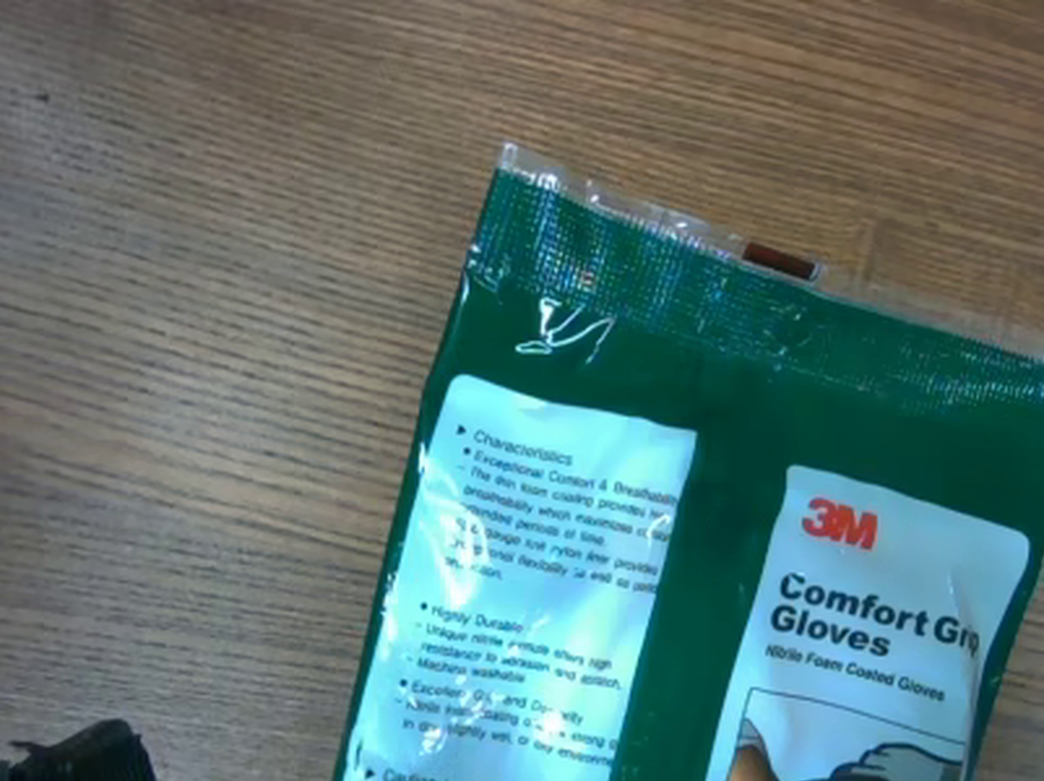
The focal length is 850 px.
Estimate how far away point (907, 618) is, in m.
0.176
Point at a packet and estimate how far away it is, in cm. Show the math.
Pixel: (727, 503)
Edges: (392, 535), (981, 725)
Size in the image = sqrt((981 - 392)**2 + (725 - 535)**2) = 619 px
Real size ~ 13.0 cm
Distance = focal length * real size / size in the image = 850 * 13.0 / 619 = 17.9 cm
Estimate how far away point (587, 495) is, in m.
0.168
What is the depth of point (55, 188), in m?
0.166
